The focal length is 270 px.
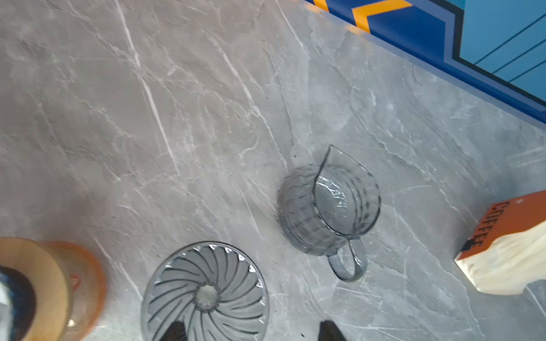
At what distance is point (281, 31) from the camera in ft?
1.42

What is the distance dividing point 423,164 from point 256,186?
0.27 meters

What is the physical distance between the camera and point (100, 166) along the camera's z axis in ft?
1.03

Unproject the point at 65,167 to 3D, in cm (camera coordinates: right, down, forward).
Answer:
(-24.2, -0.3, 30.3)

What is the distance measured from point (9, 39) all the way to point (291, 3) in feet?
1.28

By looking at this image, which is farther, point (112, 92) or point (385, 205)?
point (385, 205)

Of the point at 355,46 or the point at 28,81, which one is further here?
the point at 355,46

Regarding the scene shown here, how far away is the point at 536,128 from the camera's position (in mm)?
525

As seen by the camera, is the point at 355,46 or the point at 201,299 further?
the point at 355,46

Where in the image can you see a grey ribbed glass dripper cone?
(206, 310)

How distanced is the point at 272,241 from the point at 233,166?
0.10 meters

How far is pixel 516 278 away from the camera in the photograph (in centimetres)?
36.0

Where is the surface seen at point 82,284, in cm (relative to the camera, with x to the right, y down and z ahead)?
(-17.4, 9.7, 23.4)

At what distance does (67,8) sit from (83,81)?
0.342 ft

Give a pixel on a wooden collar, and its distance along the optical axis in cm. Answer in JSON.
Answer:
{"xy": [41, 281], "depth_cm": 18.9}

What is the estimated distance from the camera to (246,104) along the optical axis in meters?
0.39

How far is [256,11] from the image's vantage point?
0.43 metres

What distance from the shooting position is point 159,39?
0.38 meters

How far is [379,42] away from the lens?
1.581 feet

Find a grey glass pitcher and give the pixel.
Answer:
(332,205)
